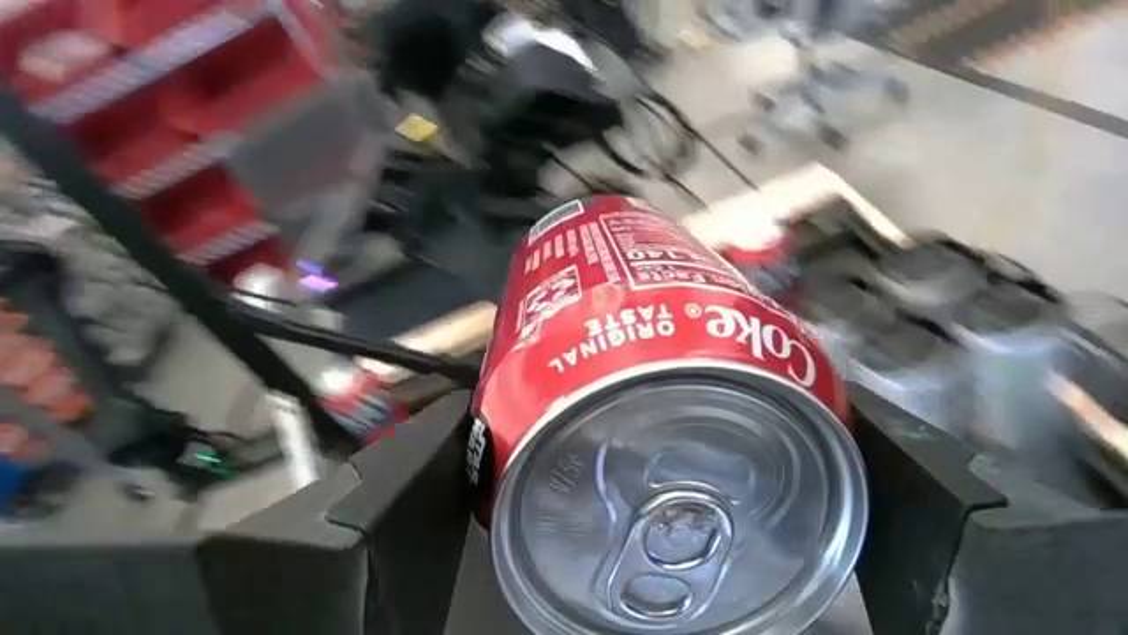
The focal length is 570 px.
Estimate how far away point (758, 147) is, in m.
2.720
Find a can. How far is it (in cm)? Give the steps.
Position in the image: (663, 457)
Edges: (474, 414), (846, 414)
Size in the image = 846 - 474 = 372 px
Actual size ≈ 5.3 cm
Distance from the camera = focal length · actual size / size in the image = 570 · 5.3 / 372 = 8.1 cm
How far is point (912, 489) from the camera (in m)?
0.070
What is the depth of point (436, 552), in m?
0.081
